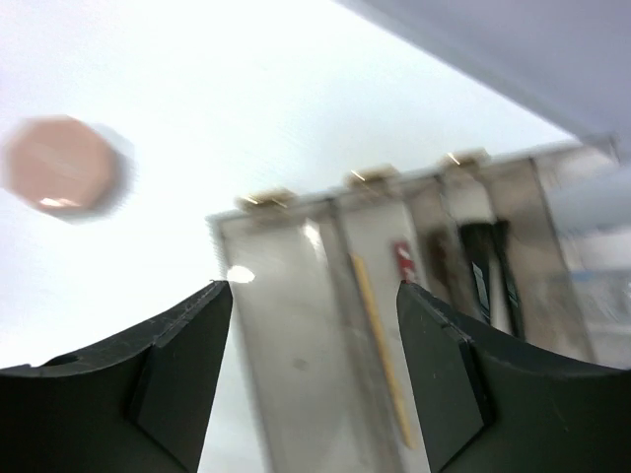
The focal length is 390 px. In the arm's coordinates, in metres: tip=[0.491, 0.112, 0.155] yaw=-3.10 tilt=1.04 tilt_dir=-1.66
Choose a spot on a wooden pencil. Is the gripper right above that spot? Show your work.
Wooden pencil: pixel (380, 340)
Going straight down, the gripper lands at: (274, 295)
Offset right in the picture ≈ 0.083 m
Offset up in the picture ≈ -0.035 m
Picture right, in the arm's axes = (cos(yaw), sin(yaw)) = (cos(-3.10), sin(-3.10)) = (-0.999, -0.042)
Picture up, in the arm's axes = (-sin(yaw), cos(yaw)) = (0.042, -0.999)
Move = offset right × picture right + offset up × picture up = 0.083 × (-0.999, -0.042) + (-0.035) × (0.042, -0.999) = (-0.084, 0.031) m
Goal = tip + move = (0.491, 0.112) + (-0.084, 0.031) = (0.407, 0.143) m
Length of the move = √((-0.084)² + 0.031²) = 0.090 m
Lined up (within 0.02 m)? 0.090 ≥ 0.02, so no
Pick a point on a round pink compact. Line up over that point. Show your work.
Round pink compact: pixel (64, 165)
Going straight down, the gripper lands at: (274, 295)
Offset right in the picture ≈ -0.145 m
Offset up in the picture ≈ 0.086 m
Picture right, in the arm's axes = (cos(yaw), sin(yaw)) = (cos(-3.10), sin(-3.10)) = (-0.999, -0.042)
Picture up, in the arm's axes = (-sin(yaw), cos(yaw)) = (0.042, -0.999)
Move = offset right × picture right + offset up × picture up = -0.145 × (-0.999, -0.042) + 0.086 × (0.042, -0.999) = (0.148, -0.080) m
Goal = tip + move = (0.491, 0.112) + (0.148, -0.080) = (0.639, 0.032) m
Length of the move = √(0.148² + (-0.080)²) = 0.168 m
Lined up before the move (within 0.02 m)? 0.168 ≥ 0.02, so no
